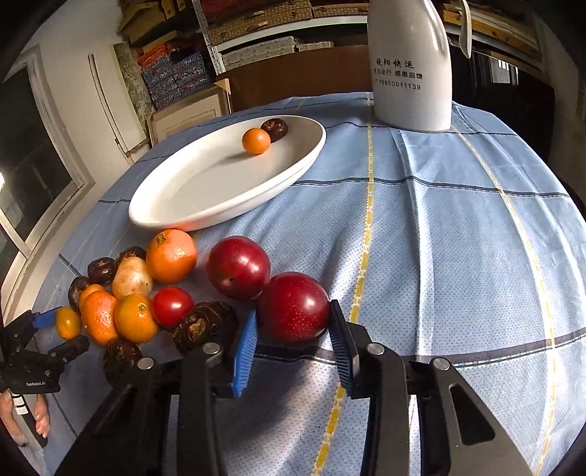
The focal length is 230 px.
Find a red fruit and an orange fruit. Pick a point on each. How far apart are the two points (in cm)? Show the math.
Red fruit: pixel (293, 304), depth ≈ 10.4 cm
Orange fruit: pixel (137, 326), depth ≈ 12.1 cm
Difference in the image plane ≈ 11.1 cm
Depth difference = 12.1 − 10.4 = 1.7 cm
Total distance = √(difference in the image plane² + depth difference²) = √(11.1² + 1.7²) = 11.2 cm
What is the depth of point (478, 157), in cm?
20.2
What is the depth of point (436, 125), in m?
0.255
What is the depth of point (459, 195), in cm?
16.8
